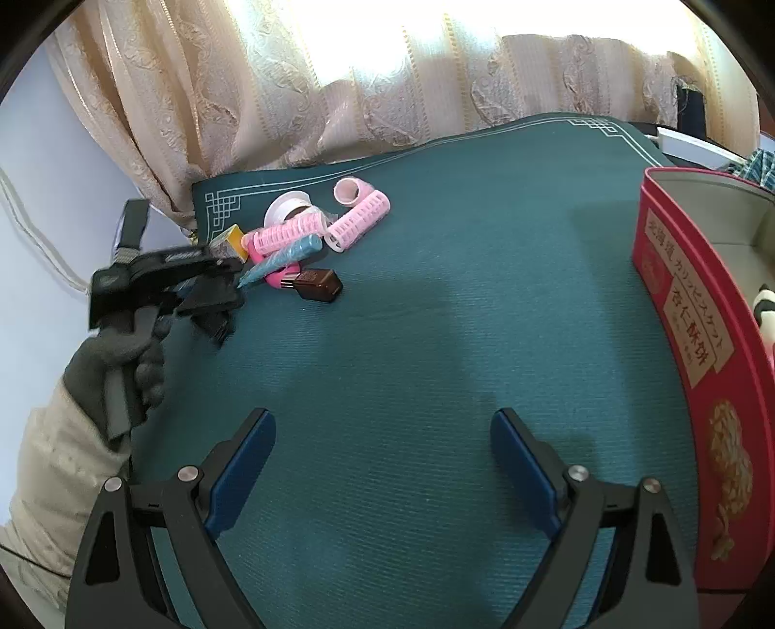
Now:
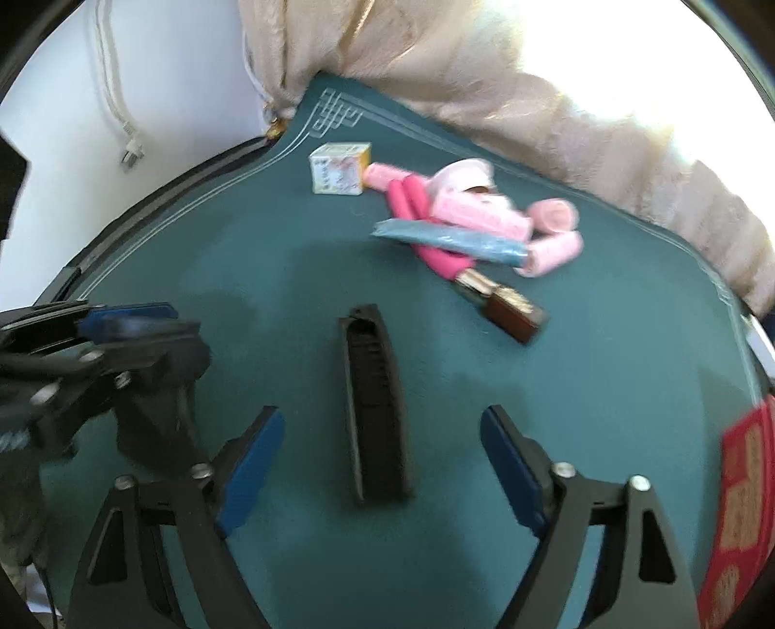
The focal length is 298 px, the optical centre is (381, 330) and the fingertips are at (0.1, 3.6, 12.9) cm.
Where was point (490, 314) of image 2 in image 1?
[304, 295]
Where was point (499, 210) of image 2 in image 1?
[297, 220]
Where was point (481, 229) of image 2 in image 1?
[289, 243]
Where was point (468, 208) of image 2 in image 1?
[273, 236]
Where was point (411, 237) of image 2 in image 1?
[255, 276]
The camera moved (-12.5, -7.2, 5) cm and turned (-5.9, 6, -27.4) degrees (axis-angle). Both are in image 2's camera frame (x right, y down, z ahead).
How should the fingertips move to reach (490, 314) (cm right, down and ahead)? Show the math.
Match in image 1: (304, 295)
Lens distortion: small
Without the rotation = (304, 295) rotated by (5.9, -6, 27.4) degrees = (302, 222)
Shift in x = 302 - 490 = -188 px
Pixels from centre = 302 - 381 = -79 px
Depth = (focal length · move right - pixels from centre · move ahead) / shift = (298 · (-12.5) - (-79) · 5) / (-188) = (-3725 - (-395)) / (-188) = -3330 / (-188) = 17.7 cm
Right of the camera ≈ 6.8 cm
Down from the camera ≈ -1.0 cm
Offset = (right, down, depth) - fingertips = (6.8, -1.0, 17.7) - (0.1, 3.6, 12.9) = (6.7, -4.6, 4.8) cm
Would the fingertips close on that exact spot? no
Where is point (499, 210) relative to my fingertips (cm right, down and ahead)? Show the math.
Match in image 1: (297, 220)
Lens distortion: too large to triangulate
Depth ≈ 18.4 cm
Right of the camera ≈ 8.2 cm
Down from the camera ≈ -8.4 cm
Offset = (right, down, depth) - fingertips = (8.2, -8.4, 18.4) - (0.1, 3.6, 12.9) = (8.1, -12.0, 5.5) cm
Would the fingertips close on that exact spot? no
